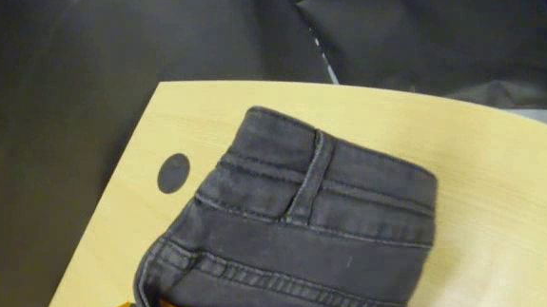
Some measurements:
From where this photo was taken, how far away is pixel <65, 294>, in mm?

About 359 mm.

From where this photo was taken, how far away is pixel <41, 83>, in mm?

About 311 mm.

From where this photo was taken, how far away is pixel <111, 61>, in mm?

About 398 mm.

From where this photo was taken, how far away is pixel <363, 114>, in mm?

About 267 mm.

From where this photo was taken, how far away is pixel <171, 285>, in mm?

About 128 mm.

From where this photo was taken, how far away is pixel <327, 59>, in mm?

About 797 mm.

